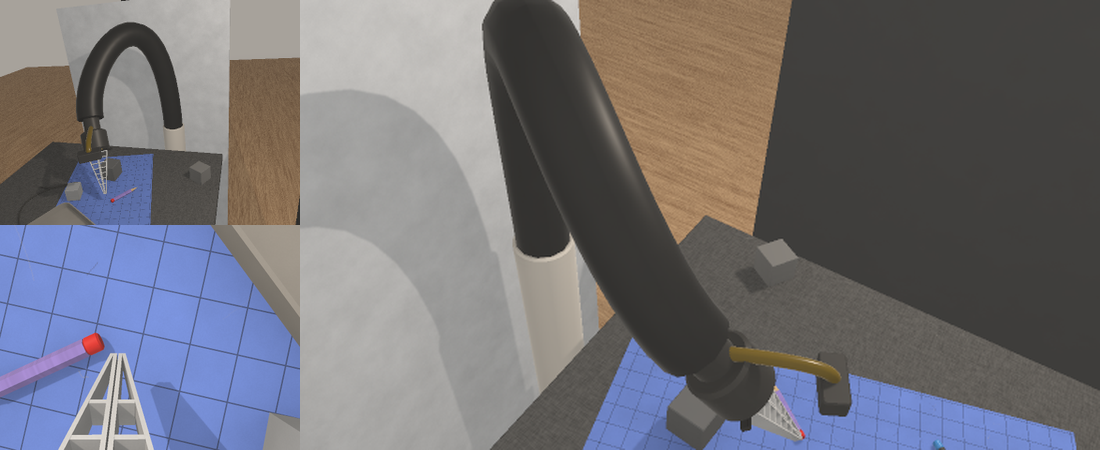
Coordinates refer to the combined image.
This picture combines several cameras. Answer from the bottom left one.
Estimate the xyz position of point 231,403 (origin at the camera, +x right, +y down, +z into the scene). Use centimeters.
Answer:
(4.4, 3.6, 14.8)

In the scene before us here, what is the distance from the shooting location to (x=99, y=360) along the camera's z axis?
149 mm

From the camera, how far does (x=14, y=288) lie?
15.0cm

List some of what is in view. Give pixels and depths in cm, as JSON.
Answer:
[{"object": "pencil", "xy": [35, 370], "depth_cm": 14.0}]

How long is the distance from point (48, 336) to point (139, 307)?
5.3 cm

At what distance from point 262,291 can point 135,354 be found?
75 millimetres

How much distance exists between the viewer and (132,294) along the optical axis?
14.9cm

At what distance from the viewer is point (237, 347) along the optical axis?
14.8 centimetres

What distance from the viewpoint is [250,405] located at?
14.8 centimetres

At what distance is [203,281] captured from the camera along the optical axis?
0.148 meters

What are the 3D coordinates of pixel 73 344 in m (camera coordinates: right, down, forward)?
(-0.040, 0.004, 0.142)

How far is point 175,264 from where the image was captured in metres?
0.149

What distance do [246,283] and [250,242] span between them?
1.01 inches

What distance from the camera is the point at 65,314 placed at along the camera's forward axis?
0.150 metres
